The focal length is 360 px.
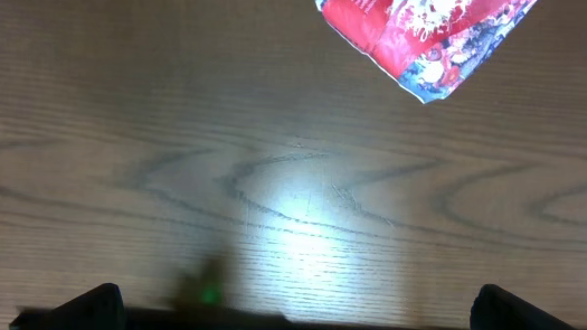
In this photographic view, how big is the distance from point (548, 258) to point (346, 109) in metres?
0.269

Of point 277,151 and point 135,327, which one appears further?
point 135,327

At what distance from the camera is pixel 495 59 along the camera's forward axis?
12.36 inches

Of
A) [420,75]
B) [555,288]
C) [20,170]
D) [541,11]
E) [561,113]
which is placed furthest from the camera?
[555,288]

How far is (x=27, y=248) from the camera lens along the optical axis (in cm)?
38.1

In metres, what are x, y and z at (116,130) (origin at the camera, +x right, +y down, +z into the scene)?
(-0.165, -0.032, 0.340)

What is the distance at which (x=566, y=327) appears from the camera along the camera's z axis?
67mm

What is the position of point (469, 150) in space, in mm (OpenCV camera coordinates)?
(164, -14, 339)

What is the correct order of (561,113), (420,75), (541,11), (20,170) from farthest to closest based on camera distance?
1. (20,170)
2. (561,113)
3. (541,11)
4. (420,75)

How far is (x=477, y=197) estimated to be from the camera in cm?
35.4

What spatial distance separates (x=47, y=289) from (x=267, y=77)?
33.8 cm

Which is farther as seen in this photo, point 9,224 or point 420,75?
point 9,224

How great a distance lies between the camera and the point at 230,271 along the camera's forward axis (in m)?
0.385

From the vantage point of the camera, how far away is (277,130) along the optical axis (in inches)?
13.27

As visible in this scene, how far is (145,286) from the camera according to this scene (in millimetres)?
393

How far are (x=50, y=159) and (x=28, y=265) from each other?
13.2cm

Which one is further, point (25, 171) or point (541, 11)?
point (25, 171)

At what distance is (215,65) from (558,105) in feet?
1.014

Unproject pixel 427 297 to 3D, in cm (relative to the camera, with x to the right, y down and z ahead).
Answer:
(14.7, 14.4, 39.0)

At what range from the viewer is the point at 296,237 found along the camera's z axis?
14.61 inches

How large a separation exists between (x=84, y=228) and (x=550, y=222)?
47.6cm

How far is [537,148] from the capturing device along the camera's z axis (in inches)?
13.26

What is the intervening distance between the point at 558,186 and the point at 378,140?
0.605 feet
